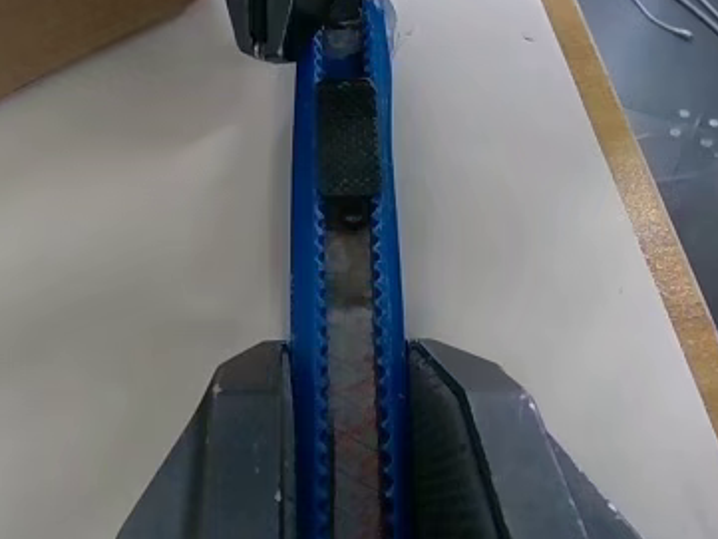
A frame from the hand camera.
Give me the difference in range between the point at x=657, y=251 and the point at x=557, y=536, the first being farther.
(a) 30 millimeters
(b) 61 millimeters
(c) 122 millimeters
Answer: (b) 61 millimeters
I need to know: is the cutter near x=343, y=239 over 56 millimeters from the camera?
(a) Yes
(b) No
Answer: (a) Yes
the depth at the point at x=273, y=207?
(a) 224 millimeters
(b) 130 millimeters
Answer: (b) 130 millimeters
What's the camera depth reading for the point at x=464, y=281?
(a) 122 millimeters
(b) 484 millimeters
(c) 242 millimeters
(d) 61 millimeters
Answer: (a) 122 millimeters
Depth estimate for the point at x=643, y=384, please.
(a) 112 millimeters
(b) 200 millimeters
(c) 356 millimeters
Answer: (a) 112 millimeters
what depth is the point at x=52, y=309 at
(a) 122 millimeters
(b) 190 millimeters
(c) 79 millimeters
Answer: (a) 122 millimeters
